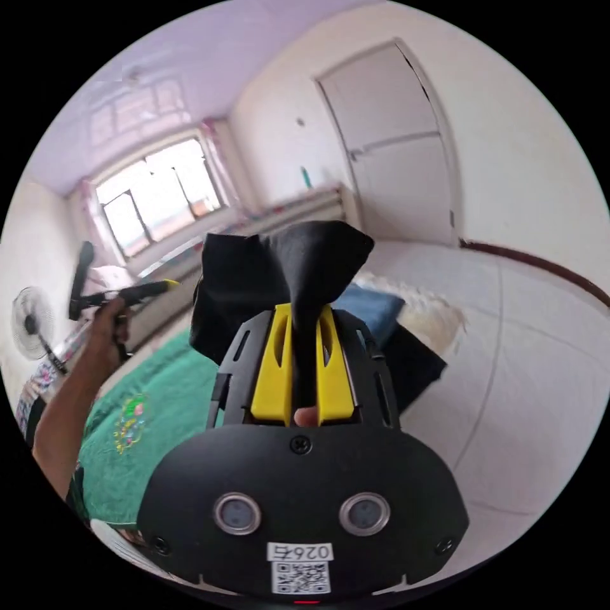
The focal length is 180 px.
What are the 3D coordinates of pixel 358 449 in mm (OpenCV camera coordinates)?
(15, 42, 42)

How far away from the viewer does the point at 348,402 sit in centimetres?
6.2

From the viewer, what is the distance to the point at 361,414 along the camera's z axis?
0.06 m

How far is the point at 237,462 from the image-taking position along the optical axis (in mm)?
38

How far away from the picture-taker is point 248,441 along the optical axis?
0.144 feet

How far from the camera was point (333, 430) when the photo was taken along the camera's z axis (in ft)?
0.16

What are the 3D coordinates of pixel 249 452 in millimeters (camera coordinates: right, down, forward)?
(-17, 42, 41)

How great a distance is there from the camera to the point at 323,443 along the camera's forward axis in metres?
0.04

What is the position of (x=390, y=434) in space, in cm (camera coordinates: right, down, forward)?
(2.7, 4.0, 4.5)

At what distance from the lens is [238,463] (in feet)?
0.12

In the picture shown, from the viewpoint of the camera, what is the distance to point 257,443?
4.4 centimetres

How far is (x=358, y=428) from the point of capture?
48mm

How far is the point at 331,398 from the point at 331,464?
26 mm
